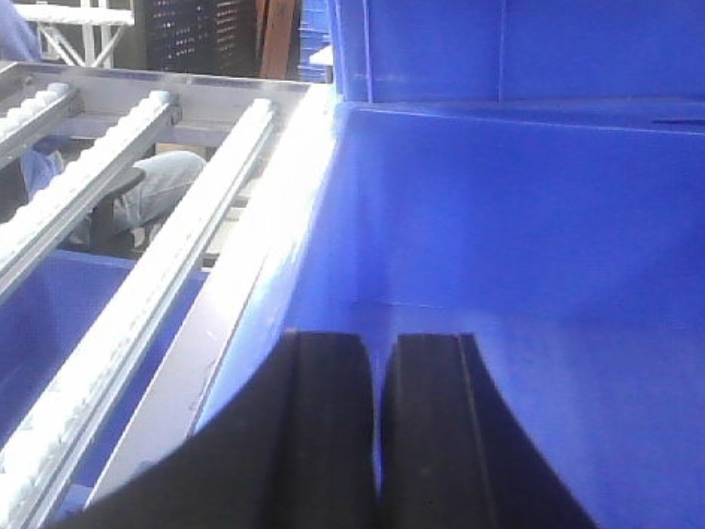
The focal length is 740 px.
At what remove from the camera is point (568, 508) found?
8.0cm

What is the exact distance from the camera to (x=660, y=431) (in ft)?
1.634

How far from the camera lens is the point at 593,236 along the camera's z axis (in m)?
0.565

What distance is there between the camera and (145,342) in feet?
1.978

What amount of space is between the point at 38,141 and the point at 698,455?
0.911m

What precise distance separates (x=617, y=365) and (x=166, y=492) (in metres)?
0.526

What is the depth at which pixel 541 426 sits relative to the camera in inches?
19.76

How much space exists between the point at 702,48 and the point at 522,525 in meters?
0.523

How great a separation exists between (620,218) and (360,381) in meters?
0.495

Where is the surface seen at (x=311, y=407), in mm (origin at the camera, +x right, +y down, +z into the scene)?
(-5, 18, 97)

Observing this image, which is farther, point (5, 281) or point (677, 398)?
point (5, 281)

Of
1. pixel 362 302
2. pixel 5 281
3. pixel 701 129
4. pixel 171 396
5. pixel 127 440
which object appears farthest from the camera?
pixel 5 281

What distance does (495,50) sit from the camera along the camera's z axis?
0.522 m

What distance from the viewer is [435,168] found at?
554 millimetres

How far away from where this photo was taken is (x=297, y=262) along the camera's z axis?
0.344m

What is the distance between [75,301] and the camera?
39.65 inches

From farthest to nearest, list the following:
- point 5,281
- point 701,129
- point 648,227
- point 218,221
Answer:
point 218,221 → point 5,281 → point 648,227 → point 701,129

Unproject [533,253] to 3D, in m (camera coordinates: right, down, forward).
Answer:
(0.141, -0.009, 0.578)

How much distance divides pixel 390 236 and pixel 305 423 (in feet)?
1.630

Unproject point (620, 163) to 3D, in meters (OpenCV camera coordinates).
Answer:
(0.195, -0.074, 0.536)

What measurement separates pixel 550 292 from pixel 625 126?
0.467 feet

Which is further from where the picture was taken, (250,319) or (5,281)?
(5,281)

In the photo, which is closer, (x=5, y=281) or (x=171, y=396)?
(x=171, y=396)
